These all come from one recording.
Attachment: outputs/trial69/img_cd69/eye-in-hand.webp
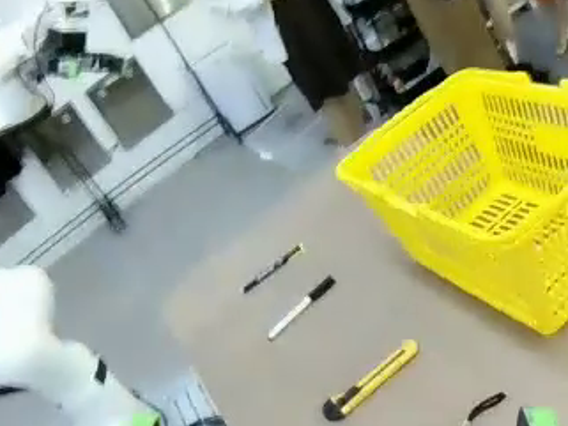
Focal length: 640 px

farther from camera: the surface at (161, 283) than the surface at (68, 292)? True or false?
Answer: false
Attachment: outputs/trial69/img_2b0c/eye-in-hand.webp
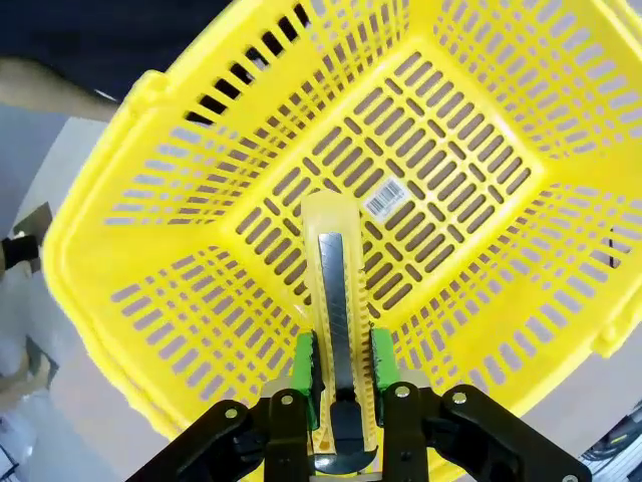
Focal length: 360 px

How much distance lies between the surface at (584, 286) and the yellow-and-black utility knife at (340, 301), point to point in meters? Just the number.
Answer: 0.15
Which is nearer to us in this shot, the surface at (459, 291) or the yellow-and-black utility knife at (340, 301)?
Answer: yellow-and-black utility knife at (340, 301)
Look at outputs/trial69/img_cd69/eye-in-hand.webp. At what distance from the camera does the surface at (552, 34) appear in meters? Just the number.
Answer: 3.32
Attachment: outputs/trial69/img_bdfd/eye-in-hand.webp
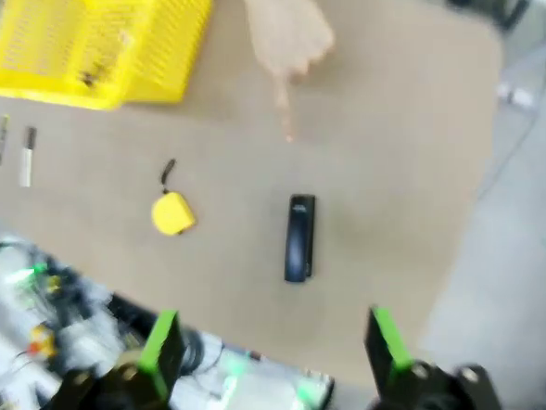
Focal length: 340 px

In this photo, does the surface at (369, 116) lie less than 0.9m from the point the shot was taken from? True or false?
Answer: true
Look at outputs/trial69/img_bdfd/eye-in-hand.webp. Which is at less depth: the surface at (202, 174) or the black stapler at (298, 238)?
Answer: black stapler at (298, 238)
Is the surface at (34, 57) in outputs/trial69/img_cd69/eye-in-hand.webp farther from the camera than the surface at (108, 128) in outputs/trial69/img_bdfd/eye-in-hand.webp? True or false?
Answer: true
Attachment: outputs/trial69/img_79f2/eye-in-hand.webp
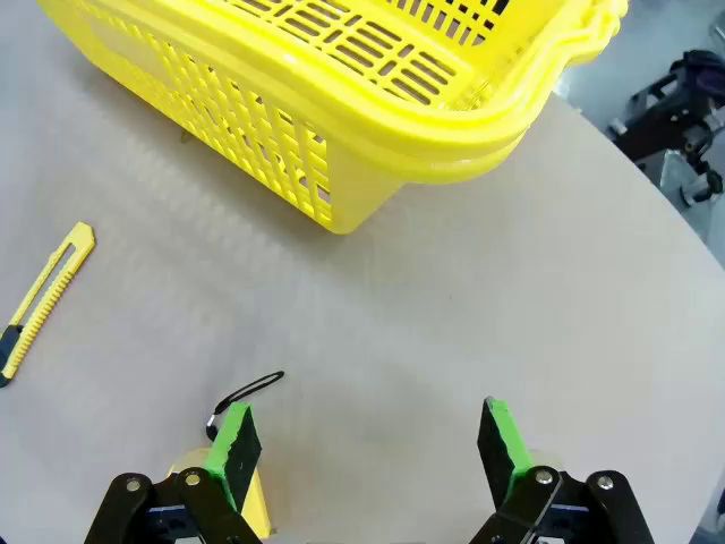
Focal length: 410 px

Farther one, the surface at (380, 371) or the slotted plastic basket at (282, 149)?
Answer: surface at (380, 371)
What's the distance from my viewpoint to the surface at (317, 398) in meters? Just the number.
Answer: 0.25
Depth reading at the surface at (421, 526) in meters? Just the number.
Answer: 0.24
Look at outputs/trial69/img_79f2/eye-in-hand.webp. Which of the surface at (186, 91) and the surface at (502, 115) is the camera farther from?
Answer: surface at (186, 91)
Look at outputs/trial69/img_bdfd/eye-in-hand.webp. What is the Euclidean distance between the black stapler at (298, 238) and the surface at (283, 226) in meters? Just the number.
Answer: 0.06
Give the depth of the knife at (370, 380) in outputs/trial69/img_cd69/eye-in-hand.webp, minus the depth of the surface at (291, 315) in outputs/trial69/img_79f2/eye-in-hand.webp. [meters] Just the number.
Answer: 0.52
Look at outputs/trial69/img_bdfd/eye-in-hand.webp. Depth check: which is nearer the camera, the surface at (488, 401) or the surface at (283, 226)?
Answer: surface at (488, 401)
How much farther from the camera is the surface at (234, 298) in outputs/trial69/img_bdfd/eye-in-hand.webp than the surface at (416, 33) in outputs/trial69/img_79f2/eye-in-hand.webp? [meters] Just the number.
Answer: 0.21
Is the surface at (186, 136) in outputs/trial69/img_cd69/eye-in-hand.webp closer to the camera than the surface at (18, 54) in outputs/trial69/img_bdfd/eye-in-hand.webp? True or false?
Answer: false
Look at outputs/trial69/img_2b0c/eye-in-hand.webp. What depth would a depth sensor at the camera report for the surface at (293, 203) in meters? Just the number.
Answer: 0.34
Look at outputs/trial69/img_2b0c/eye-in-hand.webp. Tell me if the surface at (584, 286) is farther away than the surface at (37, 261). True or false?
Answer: false
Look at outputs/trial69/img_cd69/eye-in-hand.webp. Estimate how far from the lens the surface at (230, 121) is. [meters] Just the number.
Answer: 4.31
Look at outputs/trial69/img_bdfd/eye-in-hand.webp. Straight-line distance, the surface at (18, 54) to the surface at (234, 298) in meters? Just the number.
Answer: 0.56
